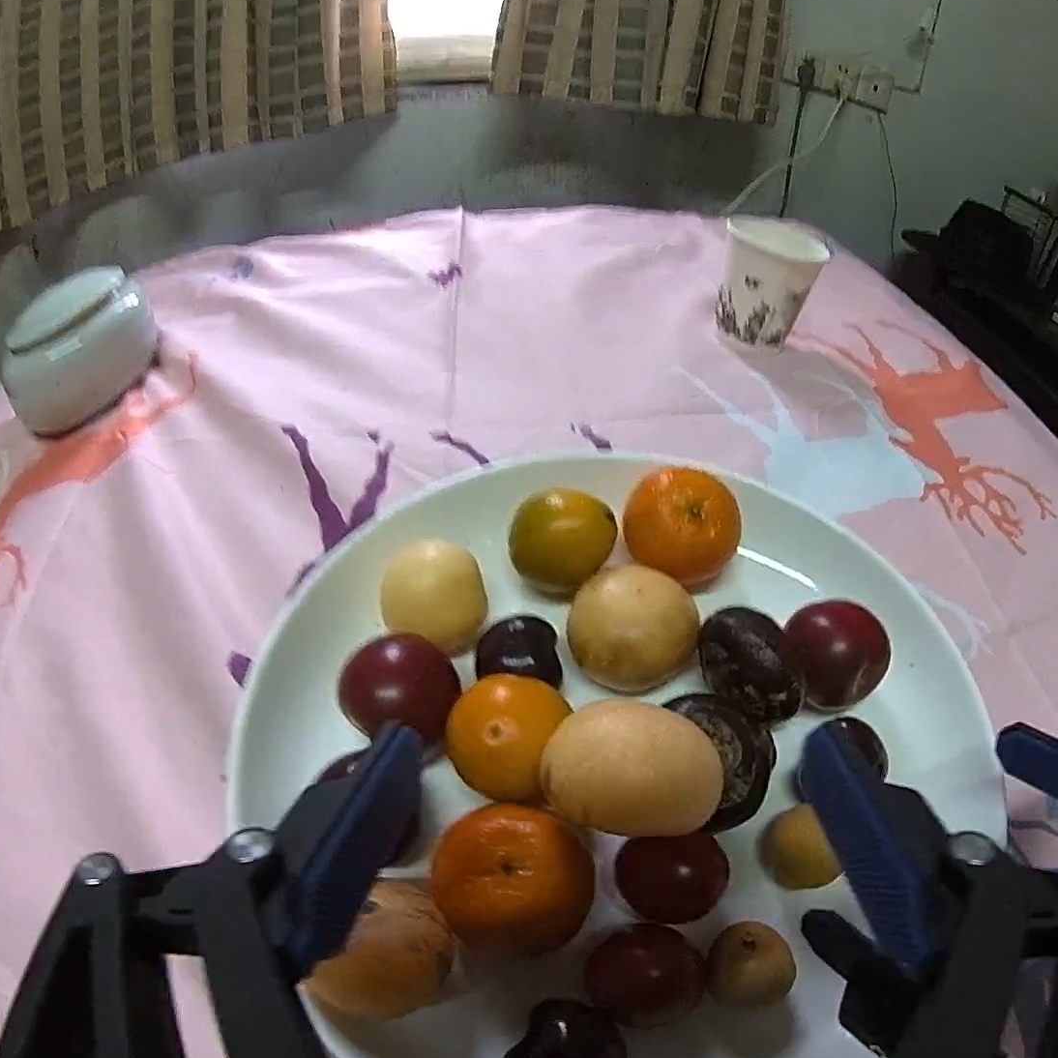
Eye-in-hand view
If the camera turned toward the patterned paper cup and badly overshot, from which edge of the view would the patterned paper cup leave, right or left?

left

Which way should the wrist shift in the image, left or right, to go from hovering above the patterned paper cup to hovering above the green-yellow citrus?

left

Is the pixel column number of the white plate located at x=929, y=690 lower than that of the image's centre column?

no

